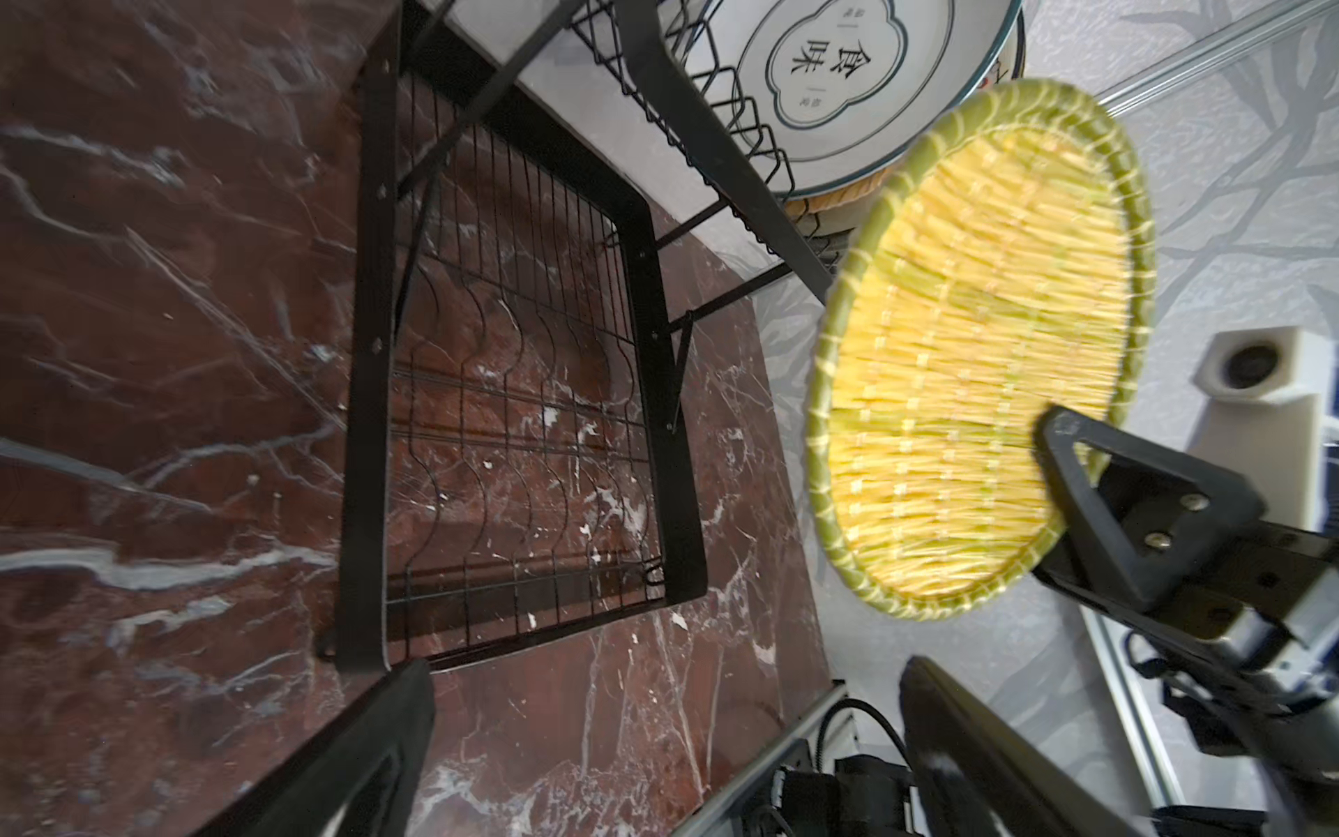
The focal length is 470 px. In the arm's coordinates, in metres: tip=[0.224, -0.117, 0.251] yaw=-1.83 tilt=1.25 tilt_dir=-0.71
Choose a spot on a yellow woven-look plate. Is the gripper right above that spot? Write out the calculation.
Yellow woven-look plate: at (978, 347)
Going straight down, the gripper lands at: (260, 707)
Gap right in the image ~ 0.095 m
Gap up in the image ~ 0.105 m
Image right, in the arm's axes = (cos(yaw), sin(yaw)) = (cos(-1.83), sin(-1.83)) = (-0.256, -0.967)
Image up, in the arm's axes = (-sin(yaw), cos(yaw)) = (0.967, -0.256)
Move = gap right * image right + gap up * image up = 0.095 * (-0.256, -0.967) + 0.105 * (0.967, -0.256) = (0.077, -0.119) m
New position = tip + move = (0.224, -0.117) + (0.077, -0.119) = (0.301, -0.236) m
Distance to move = sqrt(0.077**2 + (-0.119)**2) = 0.142 m
Lined up (within 0.02 m)? 0.142 >= 0.02, so no
